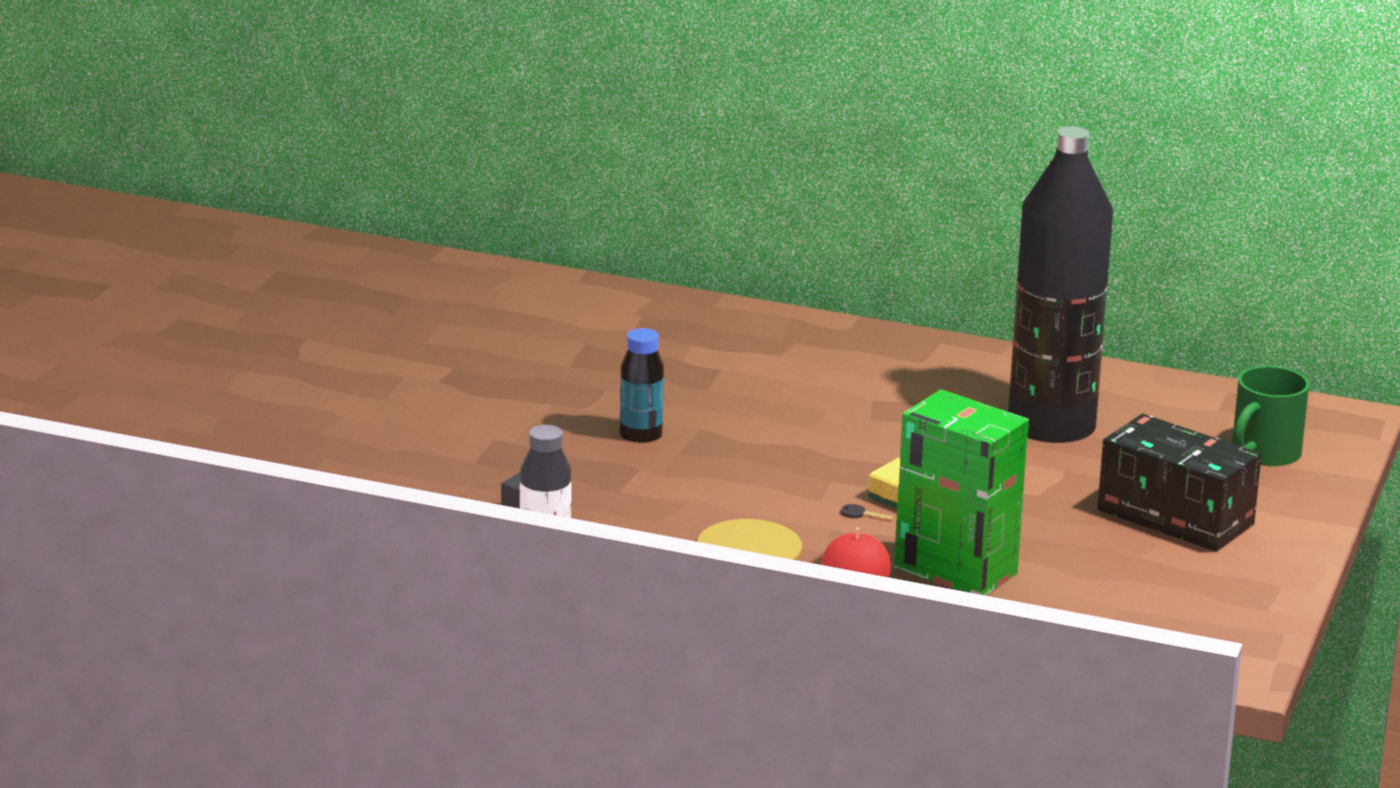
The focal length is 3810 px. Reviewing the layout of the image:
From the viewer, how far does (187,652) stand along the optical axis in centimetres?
319.2

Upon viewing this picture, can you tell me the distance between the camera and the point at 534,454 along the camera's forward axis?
11.343 ft

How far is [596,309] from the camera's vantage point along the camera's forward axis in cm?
398.5

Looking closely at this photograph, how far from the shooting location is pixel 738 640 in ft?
9.859

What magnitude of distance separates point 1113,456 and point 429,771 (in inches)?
30.85

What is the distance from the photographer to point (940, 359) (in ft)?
12.788

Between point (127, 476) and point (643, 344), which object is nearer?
point (127, 476)

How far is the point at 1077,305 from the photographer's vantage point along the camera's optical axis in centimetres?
367.0

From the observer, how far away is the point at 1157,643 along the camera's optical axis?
9.454 feet

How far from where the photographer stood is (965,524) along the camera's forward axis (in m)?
3.429

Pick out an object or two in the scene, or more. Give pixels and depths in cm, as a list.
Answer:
- box [960,493]: 342.0 cm

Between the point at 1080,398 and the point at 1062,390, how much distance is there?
22mm

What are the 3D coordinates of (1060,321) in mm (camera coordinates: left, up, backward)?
(-348, 70, -3677)

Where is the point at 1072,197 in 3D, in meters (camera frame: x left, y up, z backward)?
(-0.356, 0.188, -3.633)

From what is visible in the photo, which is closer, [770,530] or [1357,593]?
[770,530]

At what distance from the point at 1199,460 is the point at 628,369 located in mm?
559

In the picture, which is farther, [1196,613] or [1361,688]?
[1361,688]

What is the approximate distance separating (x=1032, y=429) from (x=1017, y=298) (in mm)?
132
